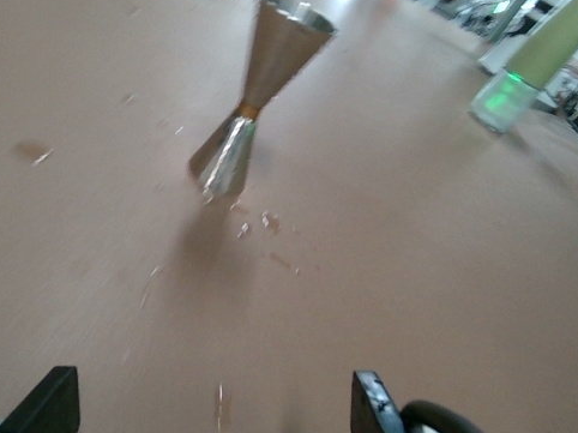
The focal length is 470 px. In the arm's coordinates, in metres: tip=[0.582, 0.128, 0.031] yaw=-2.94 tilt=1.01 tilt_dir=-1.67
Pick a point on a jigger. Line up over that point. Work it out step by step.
Jigger: pixel (290, 31)
Going straight down, the gripper lands at: (186, 429)
Gap right in the picture: about 0.005 m
Gap up in the picture: about 0.163 m
Picture right, in the arm's axes = (cos(yaw), sin(yaw)) = (cos(-2.94), sin(-2.94)) = (-0.980, -0.200)
Picture up, in the arm's axes = (-sin(yaw), cos(yaw)) = (0.200, -0.980)
Move = gap right * picture right + gap up * picture up = 0.005 * (-0.980, -0.200) + 0.163 * (0.200, -0.980) = (0.028, -0.161) m
Goal = tip + move = (0.582, 0.128) + (0.028, -0.161) = (0.610, -0.033) m
Distance to move = sqrt(0.028^2 + (-0.161)^2) = 0.163 m
Lined up already (within 0.02 m)? 0.163 >= 0.02, so no
